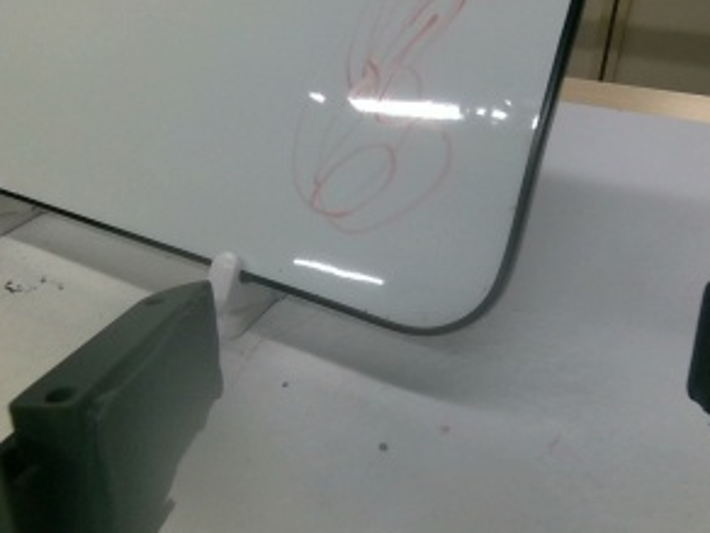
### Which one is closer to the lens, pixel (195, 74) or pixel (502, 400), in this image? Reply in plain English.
Of pixel (195, 74) and pixel (502, 400), nearest the camera position is pixel (502, 400).

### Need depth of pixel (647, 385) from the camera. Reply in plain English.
Pixel (647, 385) lies at roughly 182 millimeters from the camera.

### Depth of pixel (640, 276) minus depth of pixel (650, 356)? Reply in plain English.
Subtracting the depth of pixel (650, 356) from that of pixel (640, 276) gives 33 millimeters.

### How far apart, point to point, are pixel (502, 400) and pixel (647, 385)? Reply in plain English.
Pixel (502, 400) and pixel (647, 385) sit about 54 millimeters from each other.

